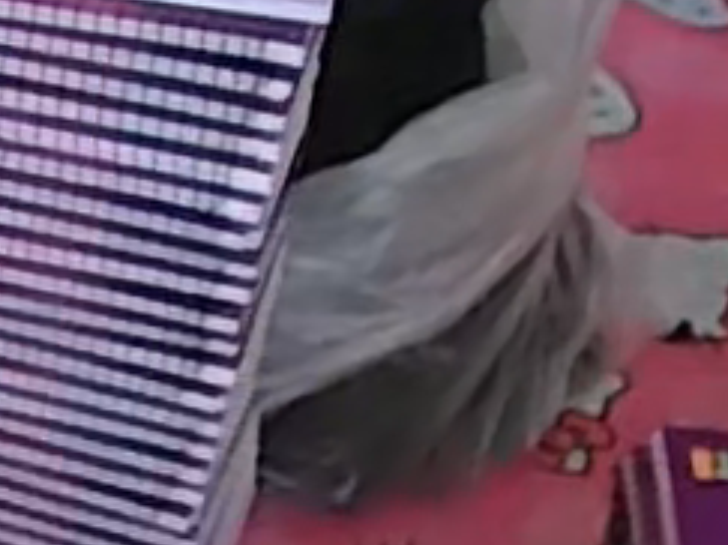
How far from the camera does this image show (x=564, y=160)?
0.810m

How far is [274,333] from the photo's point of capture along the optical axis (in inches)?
29.73

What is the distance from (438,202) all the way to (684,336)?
222 millimetres

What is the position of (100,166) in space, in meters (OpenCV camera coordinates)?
(-0.082, -0.033, 0.594)

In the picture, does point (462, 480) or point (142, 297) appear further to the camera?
point (462, 480)

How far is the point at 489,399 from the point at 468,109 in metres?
0.132

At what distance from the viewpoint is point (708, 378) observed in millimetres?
907

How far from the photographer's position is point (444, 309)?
77.9 cm

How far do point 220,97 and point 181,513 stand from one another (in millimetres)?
169

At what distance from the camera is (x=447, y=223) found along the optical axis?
0.745m

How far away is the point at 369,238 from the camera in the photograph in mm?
725

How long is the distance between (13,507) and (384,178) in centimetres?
18.5

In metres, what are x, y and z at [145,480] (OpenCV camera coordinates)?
(-0.076, 0.072, 0.662)

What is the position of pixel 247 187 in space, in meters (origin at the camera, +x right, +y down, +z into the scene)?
(-0.036, -0.026, 0.584)

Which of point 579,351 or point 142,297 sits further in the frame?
point 579,351

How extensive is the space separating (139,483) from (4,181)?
12.5 centimetres

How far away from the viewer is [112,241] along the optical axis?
60.7 cm

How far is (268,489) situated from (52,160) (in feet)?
0.757

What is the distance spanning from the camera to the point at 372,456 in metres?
0.797

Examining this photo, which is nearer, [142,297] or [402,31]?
[142,297]

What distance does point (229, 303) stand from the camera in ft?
2.006
